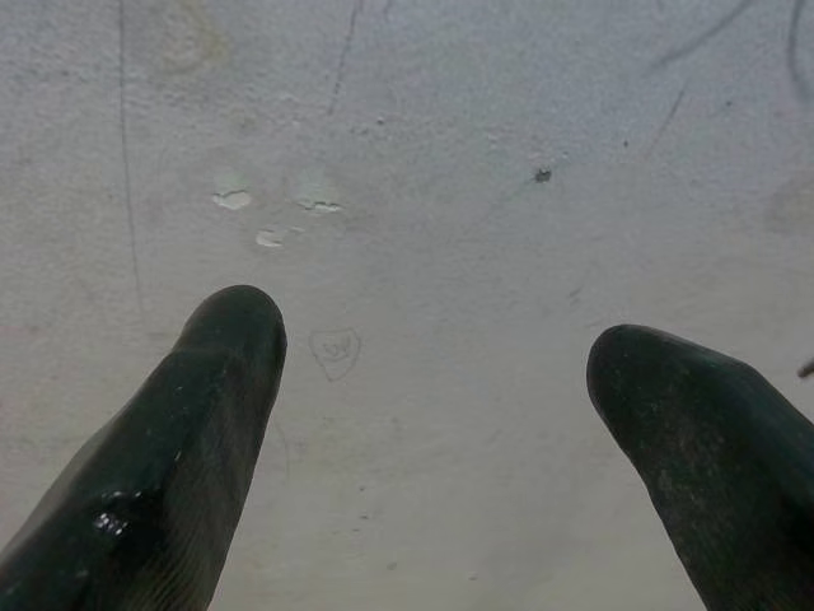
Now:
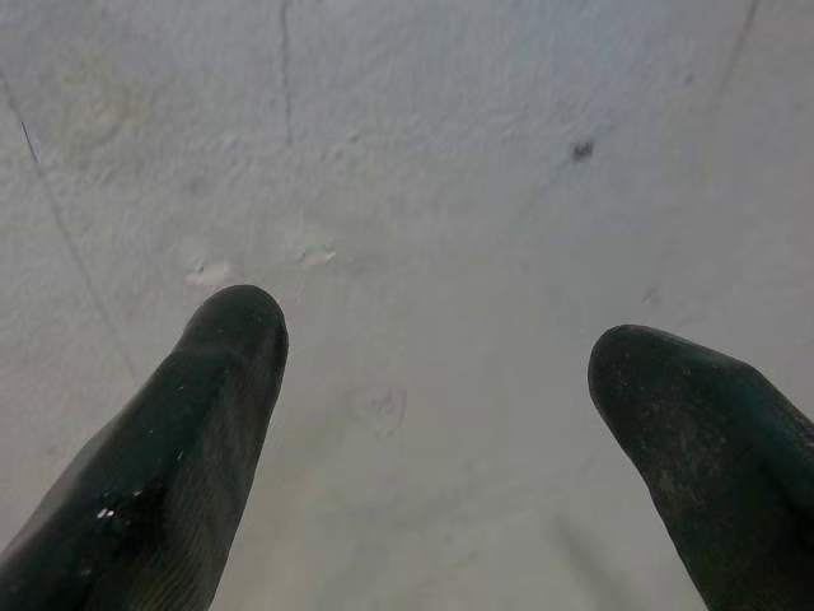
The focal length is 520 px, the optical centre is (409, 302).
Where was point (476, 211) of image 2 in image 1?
[455, 202]
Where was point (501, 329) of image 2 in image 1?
[451, 303]
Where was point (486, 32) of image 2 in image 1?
[495, 70]
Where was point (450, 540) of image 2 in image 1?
[361, 490]
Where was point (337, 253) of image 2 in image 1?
[340, 209]
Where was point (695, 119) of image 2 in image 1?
[624, 172]
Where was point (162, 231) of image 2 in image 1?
[205, 155]
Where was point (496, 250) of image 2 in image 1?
[462, 237]
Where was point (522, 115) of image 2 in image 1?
[506, 137]
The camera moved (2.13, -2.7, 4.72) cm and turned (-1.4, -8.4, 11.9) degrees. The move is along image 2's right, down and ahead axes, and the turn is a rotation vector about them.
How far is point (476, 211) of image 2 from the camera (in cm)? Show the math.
Match in image 1: (455, 202)
Lens distortion: small
Without the rotation = (455, 202) rotated by (1.4, 8.4, -11.9) degrees = (509, 171)
Parallax in y = 171 - 211 = -40 px
Pixels from centre = 171 - 302 = -131 px
Depth = (focal length × move down - pixels from centre × move ahead) / parallax = (520 × (-2.7) - (-131) × 4.72) / (-40) = (-1404 - (-618.32)) / (-40) = -785.68 / (-40) = 19.6 cm
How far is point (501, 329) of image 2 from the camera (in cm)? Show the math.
Match in image 1: (451, 303)
Lens distortion: small
Without the rotation = (451, 303) rotated by (1.4, 8.4, -11.9) degrees = (527, 273)
Parallax in y = 273 - 329 = -56 px
Pixels from centre = 273 - 302 = -29 px
Depth = (focal length × move down - pixels from centre × move ahead) / parallax = (520 × (-2.7) - (-29) × 4.72) / (-56) = (-1404 - (-136.88)) / (-56) = -1267.12 / (-56) = 22.6 cm
